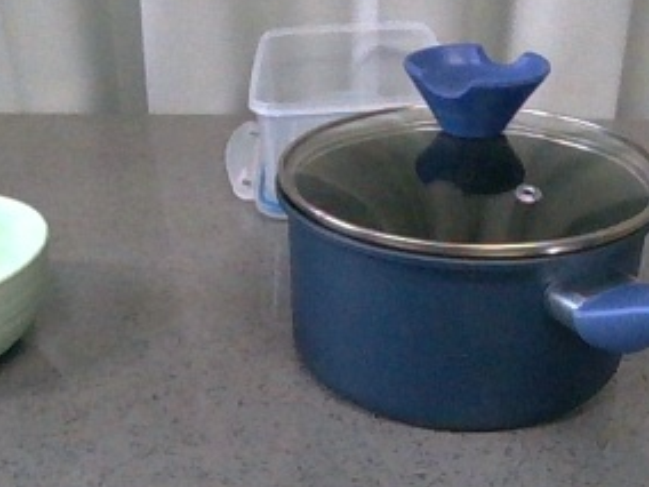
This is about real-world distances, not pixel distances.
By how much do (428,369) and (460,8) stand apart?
1.497ft

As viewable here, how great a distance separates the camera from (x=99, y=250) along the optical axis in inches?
21.91

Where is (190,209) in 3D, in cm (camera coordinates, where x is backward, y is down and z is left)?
(-61.1, -2.2, 8.8)

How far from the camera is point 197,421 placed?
39.5cm

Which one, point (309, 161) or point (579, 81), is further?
point (579, 81)

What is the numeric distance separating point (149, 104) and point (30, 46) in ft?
0.34

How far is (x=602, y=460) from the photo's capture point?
1.201 feet

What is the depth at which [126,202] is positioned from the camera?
2.047 feet

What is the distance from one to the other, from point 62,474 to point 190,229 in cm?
23.9

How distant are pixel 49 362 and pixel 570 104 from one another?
1.673ft

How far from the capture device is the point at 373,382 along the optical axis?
1.274 ft

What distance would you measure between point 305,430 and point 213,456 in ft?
0.13

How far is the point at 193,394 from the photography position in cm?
41.4

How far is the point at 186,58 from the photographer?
2.552 feet

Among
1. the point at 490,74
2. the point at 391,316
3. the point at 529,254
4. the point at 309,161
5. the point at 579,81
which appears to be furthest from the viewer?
the point at 579,81

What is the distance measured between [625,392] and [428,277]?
12.8 centimetres

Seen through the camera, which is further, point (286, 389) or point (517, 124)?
point (517, 124)

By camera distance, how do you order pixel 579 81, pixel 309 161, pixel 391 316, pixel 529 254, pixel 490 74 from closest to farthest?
pixel 529 254, pixel 391 316, pixel 490 74, pixel 309 161, pixel 579 81

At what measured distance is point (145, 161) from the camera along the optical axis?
0.70 metres

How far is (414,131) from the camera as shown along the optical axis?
0.45 m

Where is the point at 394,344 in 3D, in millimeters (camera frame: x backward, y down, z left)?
(-372, 42, -29)

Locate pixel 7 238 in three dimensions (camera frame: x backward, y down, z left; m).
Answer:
(-0.468, -0.002, 0.160)

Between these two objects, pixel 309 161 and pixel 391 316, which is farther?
pixel 309 161
